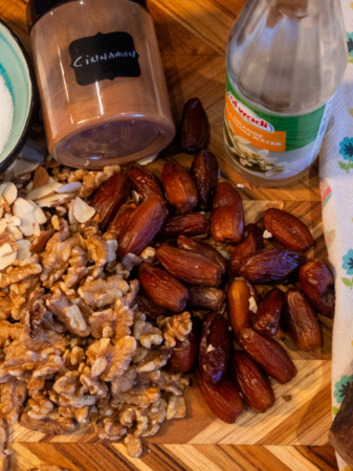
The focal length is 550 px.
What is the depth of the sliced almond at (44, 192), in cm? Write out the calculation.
Edge pixels: (26, 198), (62, 184)
True span ≈ 2.6 cm
Span in the image = sqrt((62 - 26)^2 + (198 - 184)^2) = 39 px
Distance from the camera = focal length * true span / span in the image = 550 * 2.6 / 39 = 36.7 cm
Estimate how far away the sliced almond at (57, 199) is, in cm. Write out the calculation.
Edge pixels: (38, 205), (74, 193)
True span ≈ 2.4 cm
Span in the image = sqrt((74 - 38)^2 + (205 - 193)^2) = 38 px
Distance from the camera = focal length * true span / span in the image = 550 * 2.4 / 38 = 34.7 cm
